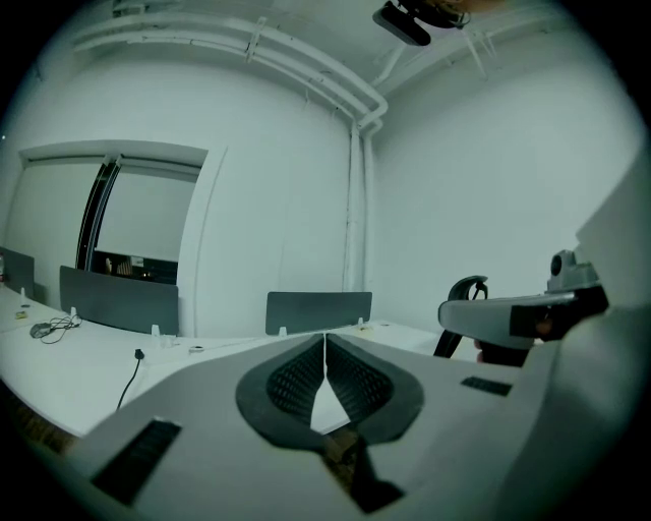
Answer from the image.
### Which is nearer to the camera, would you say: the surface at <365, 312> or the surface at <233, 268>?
Looks like the surface at <233, 268>.

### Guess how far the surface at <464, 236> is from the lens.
Around 856 millimeters.

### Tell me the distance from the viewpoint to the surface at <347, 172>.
1322 millimeters from the camera.

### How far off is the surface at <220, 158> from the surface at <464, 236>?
It's about 1678 millimeters.

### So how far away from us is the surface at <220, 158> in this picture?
721 millimeters from the camera.

